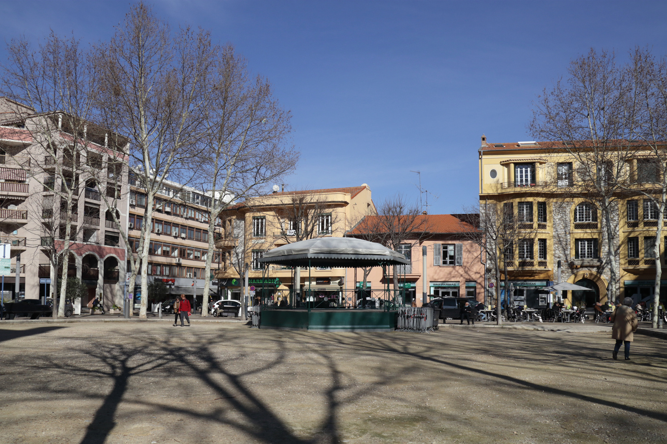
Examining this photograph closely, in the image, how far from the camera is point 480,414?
700cm

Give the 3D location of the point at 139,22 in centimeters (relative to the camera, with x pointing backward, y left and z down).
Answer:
(-2847, 978, -1007)

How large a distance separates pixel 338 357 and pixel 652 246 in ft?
122

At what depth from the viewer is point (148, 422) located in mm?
6434

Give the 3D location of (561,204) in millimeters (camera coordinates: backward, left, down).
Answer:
(-40812, -16468, -1296)

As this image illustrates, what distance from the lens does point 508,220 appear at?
135 ft

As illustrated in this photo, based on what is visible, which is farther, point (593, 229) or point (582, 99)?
point (593, 229)

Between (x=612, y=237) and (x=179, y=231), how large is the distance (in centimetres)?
4804

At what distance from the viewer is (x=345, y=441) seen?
571 cm

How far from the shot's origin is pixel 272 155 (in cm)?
3412

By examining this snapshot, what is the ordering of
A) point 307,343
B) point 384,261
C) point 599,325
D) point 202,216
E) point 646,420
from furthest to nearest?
1. point 202,216
2. point 599,325
3. point 384,261
4. point 307,343
5. point 646,420

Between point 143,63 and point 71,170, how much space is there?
29.0 feet

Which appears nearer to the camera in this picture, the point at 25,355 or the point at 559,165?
the point at 25,355

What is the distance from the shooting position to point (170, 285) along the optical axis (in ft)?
145

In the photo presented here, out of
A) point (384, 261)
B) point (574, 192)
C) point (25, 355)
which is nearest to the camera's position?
point (25, 355)

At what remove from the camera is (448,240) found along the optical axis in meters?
46.2

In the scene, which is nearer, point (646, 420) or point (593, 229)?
point (646, 420)

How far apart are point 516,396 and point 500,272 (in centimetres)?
3589

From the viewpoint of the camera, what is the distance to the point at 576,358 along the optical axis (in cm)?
1341

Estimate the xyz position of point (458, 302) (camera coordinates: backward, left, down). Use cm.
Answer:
(-3656, -809, 521)

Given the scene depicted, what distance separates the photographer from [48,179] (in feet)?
162

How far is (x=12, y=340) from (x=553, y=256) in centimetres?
3735

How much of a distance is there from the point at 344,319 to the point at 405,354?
23.2 feet
